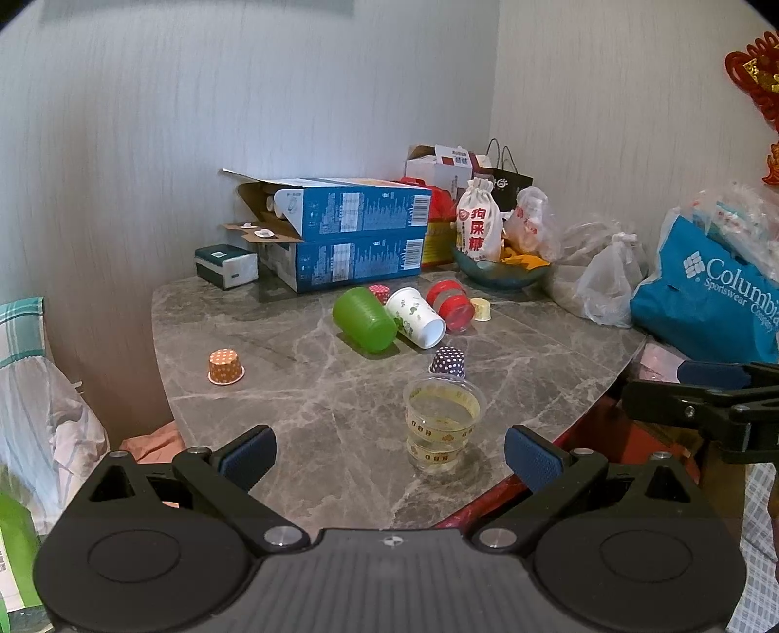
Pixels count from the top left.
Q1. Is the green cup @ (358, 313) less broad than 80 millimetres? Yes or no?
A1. yes

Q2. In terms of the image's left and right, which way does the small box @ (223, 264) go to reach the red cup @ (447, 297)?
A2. right

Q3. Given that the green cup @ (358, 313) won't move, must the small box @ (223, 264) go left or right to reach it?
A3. right

